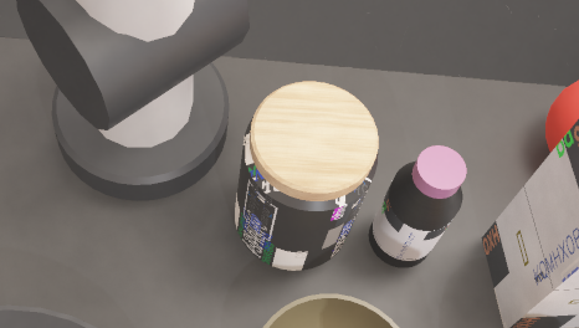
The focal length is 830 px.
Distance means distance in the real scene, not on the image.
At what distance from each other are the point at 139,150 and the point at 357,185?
173mm

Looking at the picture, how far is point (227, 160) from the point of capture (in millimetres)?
635

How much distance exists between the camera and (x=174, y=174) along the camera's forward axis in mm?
589

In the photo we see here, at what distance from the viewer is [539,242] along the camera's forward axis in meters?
0.535

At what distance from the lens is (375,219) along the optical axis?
23.53 inches

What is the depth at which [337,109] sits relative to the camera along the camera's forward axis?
515 millimetres

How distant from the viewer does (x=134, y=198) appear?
1.980 feet

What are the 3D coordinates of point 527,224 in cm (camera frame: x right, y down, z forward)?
(15.0, 3.8, 55.0)

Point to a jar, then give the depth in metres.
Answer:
(303, 174), 0.492 metres

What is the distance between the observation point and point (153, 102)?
0.543m

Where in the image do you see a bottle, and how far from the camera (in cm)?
[418,208], 53.6 cm

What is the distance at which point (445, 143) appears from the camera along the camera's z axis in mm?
663

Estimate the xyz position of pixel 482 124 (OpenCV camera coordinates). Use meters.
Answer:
(0.151, -0.031, 0.675)
